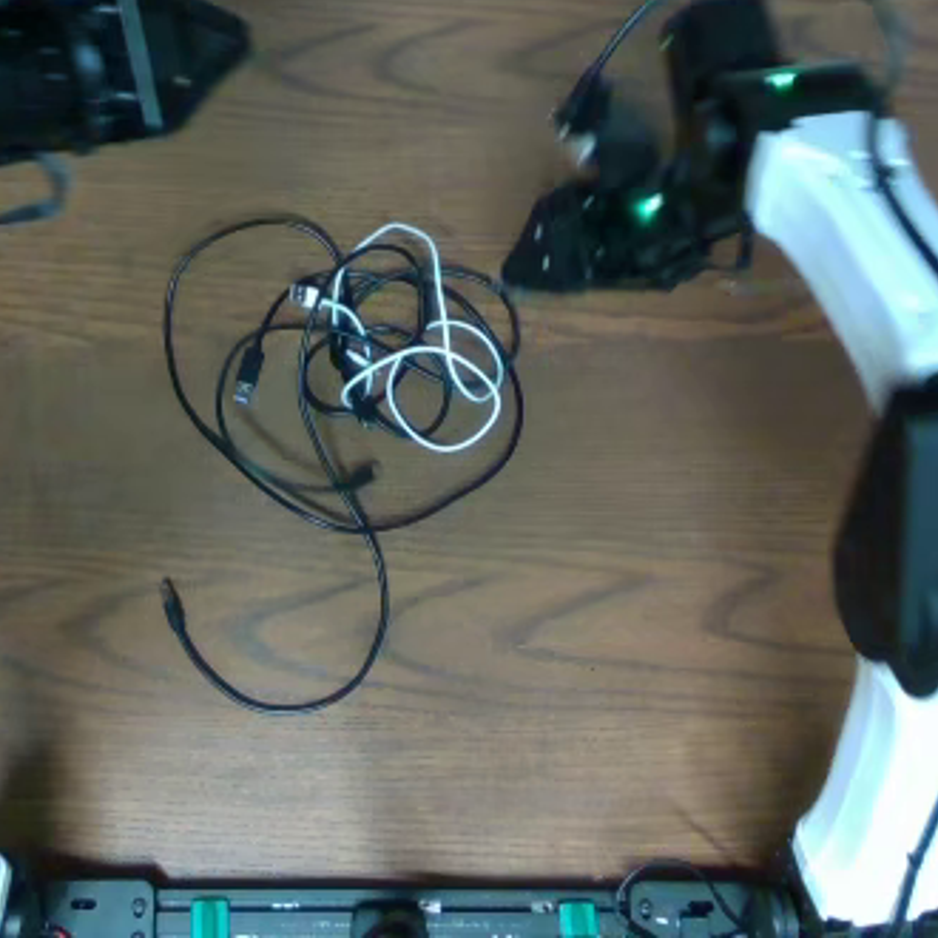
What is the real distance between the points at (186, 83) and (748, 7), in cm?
35.8
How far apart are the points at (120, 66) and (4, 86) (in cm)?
4.7
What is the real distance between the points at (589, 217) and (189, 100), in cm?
34.1
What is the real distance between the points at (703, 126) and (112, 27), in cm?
32.7
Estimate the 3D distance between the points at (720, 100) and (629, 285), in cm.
16.8
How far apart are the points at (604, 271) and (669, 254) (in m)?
0.04
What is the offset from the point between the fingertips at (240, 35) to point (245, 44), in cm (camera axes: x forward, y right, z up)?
-0.4, 0.3, -0.5
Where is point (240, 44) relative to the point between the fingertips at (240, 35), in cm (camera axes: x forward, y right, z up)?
-0.8, 0.0, -0.6
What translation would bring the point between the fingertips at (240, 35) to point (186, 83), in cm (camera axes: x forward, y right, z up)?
-3.5, -2.2, -3.1
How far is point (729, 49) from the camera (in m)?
0.72
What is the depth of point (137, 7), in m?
0.48
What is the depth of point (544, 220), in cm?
82.4
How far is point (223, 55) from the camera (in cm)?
56.8
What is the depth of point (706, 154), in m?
0.67
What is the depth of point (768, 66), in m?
0.72
